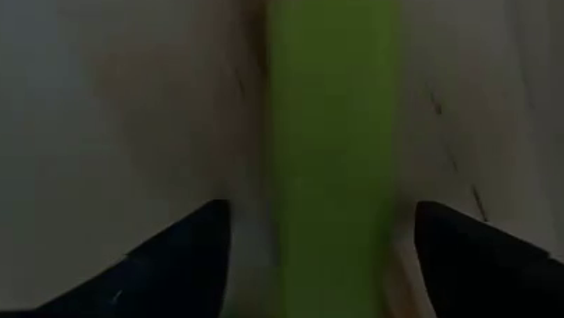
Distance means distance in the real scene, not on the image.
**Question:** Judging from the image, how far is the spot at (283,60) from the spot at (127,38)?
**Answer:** 0.036 metres

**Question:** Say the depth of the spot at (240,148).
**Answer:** 0.107 metres

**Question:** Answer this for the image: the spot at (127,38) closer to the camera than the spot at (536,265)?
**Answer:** no

